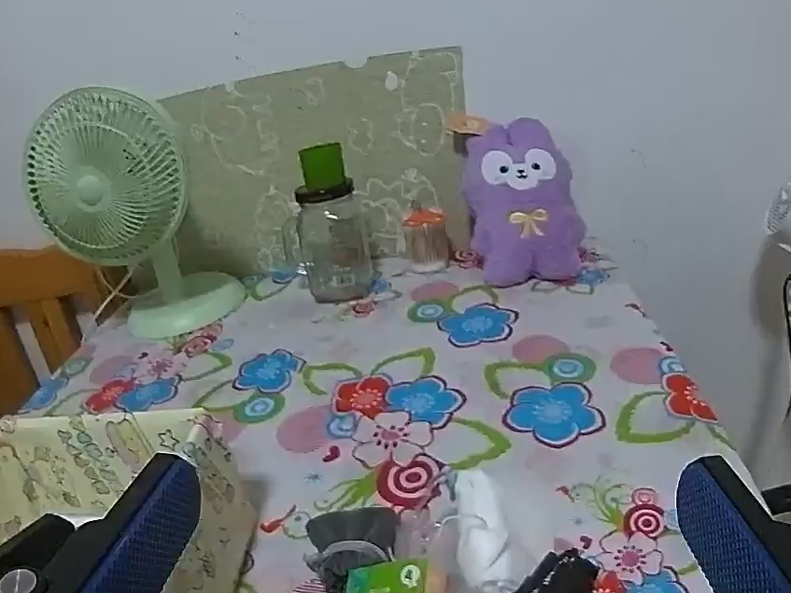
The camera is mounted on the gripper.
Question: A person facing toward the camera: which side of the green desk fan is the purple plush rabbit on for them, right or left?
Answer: Left

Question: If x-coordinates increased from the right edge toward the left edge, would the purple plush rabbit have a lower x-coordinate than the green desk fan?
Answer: Yes

